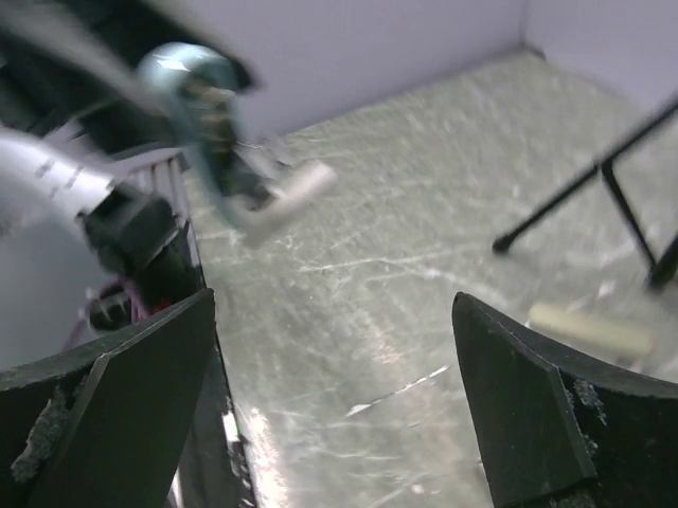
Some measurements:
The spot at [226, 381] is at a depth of 0.448 m.
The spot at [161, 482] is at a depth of 0.108 m.
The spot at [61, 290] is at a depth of 0.566 m.
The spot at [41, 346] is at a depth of 0.509 m.
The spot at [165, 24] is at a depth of 0.180 m.
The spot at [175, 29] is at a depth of 0.174 m.
